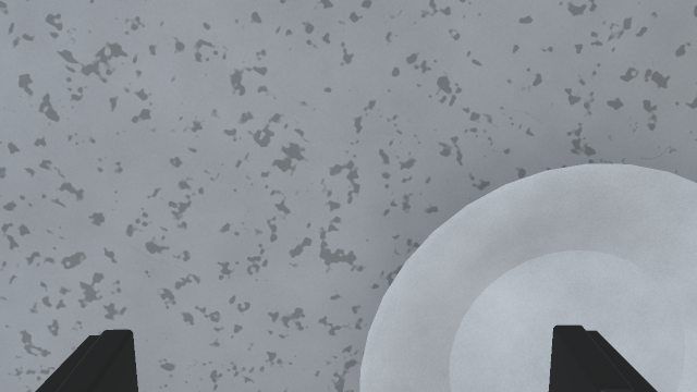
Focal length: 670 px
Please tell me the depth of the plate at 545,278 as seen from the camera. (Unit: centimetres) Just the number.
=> 26.4
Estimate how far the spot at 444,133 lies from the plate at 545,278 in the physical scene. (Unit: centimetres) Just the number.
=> 7.0
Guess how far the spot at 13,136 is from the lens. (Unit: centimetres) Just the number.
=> 24.5
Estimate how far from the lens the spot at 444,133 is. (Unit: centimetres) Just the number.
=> 25.3
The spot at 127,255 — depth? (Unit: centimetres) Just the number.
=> 25.7
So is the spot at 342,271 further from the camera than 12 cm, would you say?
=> Yes.
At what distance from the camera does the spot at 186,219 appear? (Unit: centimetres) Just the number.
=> 25.6
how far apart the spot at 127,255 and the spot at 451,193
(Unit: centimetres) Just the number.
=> 12.6
